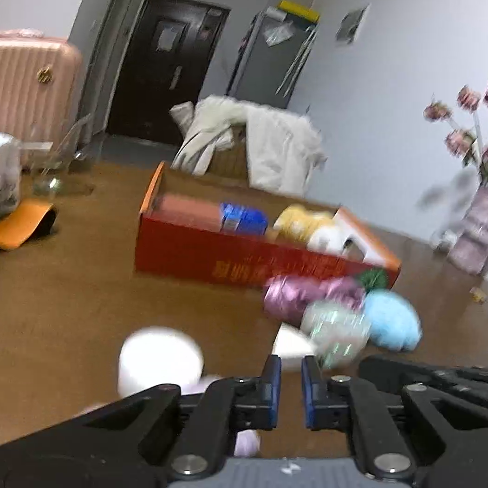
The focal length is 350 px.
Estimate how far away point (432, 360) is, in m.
0.40
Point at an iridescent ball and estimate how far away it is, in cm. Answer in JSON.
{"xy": [335, 328], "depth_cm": 30.4}
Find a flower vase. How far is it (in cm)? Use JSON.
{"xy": [482, 230], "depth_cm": 82.7}
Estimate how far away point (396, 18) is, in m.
1.46
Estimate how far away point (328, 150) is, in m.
2.03
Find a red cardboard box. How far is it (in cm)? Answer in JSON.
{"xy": [219, 254], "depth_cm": 36.5}
